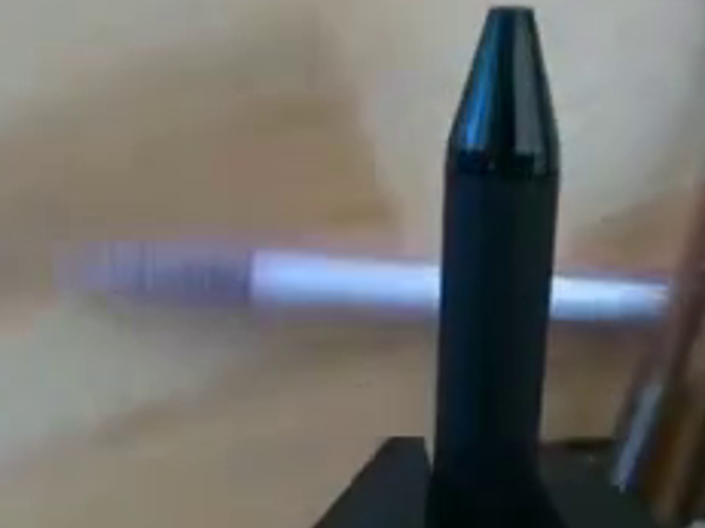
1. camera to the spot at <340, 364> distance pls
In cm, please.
Close to 14.7 cm.
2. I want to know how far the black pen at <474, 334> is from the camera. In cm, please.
I'd estimate 8.9 cm.
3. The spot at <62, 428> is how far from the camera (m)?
Around 0.147 m.
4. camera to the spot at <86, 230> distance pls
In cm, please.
Close to 14.1 cm.
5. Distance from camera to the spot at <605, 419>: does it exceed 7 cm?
Yes.
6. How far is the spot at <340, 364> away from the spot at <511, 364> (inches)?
About 2.4 in, straight-line.
